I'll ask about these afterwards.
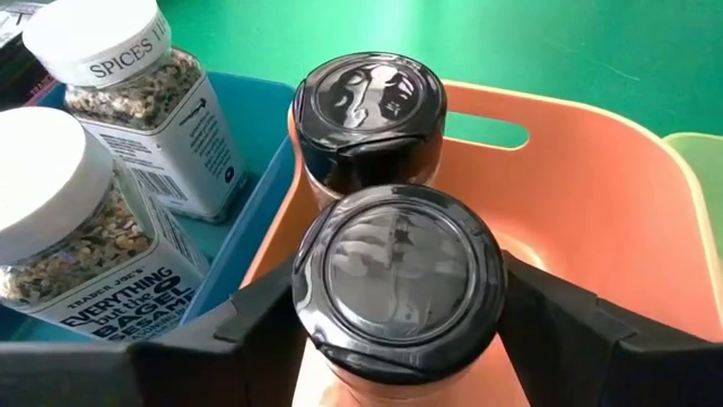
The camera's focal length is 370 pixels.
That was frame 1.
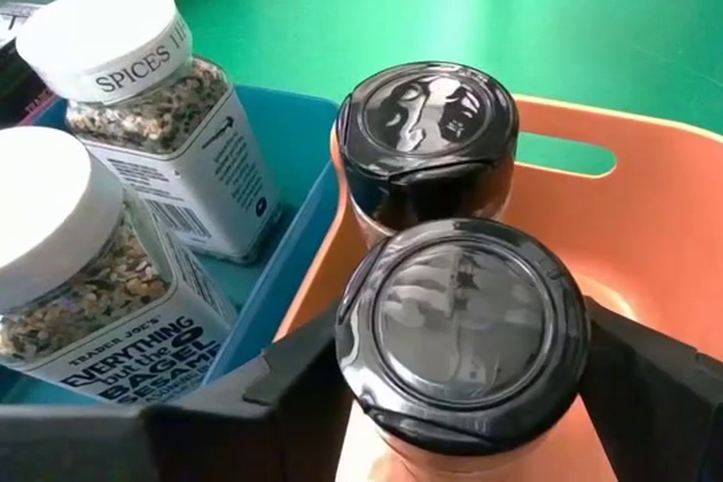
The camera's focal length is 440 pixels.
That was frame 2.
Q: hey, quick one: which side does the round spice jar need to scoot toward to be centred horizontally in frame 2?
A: right
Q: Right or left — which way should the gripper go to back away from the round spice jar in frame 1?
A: right
